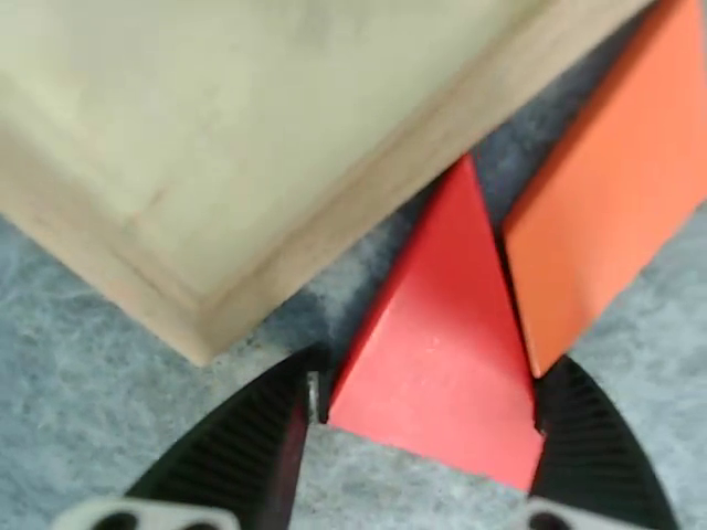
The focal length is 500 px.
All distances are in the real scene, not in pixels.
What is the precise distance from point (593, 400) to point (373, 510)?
76mm

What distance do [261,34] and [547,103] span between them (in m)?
0.05

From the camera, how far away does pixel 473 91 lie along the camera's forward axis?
0.08 meters

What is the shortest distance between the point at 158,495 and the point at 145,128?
0.06 m

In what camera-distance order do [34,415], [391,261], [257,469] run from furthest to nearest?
1. [34,415]
2. [391,261]
3. [257,469]

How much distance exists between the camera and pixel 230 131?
0.308ft

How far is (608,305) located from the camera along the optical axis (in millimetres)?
110

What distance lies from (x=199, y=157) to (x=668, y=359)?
0.369ft

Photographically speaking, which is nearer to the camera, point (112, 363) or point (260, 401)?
point (260, 401)

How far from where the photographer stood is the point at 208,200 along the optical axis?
10.0 centimetres

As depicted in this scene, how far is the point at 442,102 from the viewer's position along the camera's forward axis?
0.277 feet

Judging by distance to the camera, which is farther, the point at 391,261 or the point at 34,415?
the point at 34,415

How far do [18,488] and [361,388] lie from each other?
0.12 metres

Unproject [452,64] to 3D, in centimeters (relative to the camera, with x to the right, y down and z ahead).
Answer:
(1.5, -3.4, 8.5)

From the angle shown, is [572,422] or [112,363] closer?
[572,422]

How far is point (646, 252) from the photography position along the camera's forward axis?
3.78 inches

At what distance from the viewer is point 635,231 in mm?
94

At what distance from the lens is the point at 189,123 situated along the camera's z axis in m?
0.09

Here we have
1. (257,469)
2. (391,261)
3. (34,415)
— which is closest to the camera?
(257,469)

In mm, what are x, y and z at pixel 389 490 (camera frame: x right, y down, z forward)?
(7, 63, 140)

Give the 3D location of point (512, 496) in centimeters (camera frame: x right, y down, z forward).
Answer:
(4.1, 6.4, 13.9)

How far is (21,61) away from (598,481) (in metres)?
0.12

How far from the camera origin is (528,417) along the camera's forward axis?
0.368 feet
